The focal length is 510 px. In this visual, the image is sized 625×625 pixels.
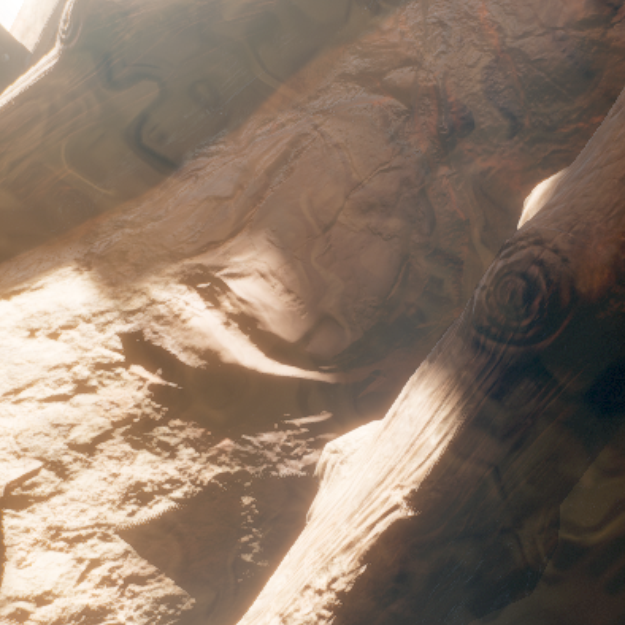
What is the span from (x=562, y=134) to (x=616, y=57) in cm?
25

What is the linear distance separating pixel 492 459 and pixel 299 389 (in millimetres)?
622

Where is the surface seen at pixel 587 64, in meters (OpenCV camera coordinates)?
(0.75, -0.66, 1.45)

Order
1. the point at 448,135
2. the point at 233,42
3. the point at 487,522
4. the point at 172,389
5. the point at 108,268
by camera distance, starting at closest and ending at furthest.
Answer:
the point at 487,522, the point at 172,389, the point at 448,135, the point at 108,268, the point at 233,42

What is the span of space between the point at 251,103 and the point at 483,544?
5.27 ft

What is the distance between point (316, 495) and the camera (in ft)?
3.88

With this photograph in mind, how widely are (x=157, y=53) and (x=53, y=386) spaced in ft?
3.56

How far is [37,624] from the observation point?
1.09m

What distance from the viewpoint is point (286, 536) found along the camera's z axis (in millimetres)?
1297

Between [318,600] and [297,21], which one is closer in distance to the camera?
[318,600]

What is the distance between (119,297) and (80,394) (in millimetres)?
309

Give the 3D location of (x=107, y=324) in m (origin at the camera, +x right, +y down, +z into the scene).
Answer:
(-0.57, 0.05, 1.48)

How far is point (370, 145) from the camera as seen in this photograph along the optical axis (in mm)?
1576

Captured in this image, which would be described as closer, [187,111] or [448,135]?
[448,135]

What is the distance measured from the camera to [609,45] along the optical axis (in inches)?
56.9

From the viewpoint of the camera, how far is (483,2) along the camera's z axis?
5.35ft

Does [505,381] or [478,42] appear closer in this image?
[505,381]

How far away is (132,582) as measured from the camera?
1.20 meters

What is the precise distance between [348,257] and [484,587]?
3.05 feet

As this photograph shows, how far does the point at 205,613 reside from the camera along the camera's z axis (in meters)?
1.25

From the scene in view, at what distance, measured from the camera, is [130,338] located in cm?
144

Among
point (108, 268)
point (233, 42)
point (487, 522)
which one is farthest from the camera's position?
point (233, 42)

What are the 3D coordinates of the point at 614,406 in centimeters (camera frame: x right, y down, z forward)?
(60, 19, 96)
